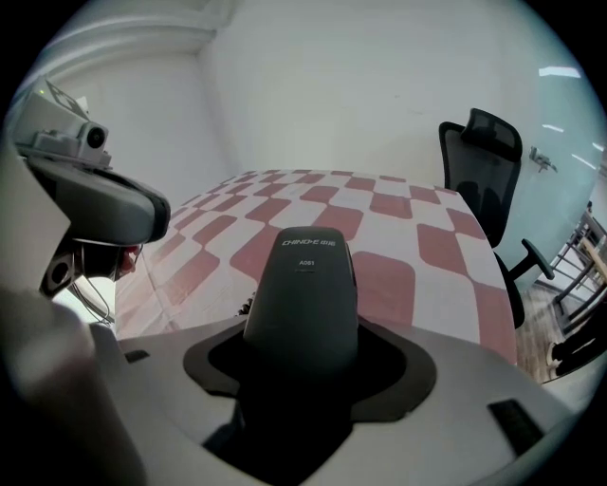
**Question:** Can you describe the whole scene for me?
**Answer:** A wide-angle view looks past a dark grey device and pale robot parts towards a table with a red and white checked covering. A black office chair stands to the right of the table, and there is a plain wall behind it. Glass and part of another area with a wooden-looking floor can be seen at the far right.

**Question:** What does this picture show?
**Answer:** It shows a fisheye view from a robot or gripper camera of a checked tabletop, with a dark device in front and an office chair to the side.

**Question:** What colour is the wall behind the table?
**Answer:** The wall is white.

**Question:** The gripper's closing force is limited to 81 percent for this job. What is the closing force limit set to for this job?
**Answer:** 81 percent

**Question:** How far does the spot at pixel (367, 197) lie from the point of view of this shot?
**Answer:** Around 25.3 cm

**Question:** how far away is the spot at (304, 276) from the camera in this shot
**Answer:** Around 8.3 cm

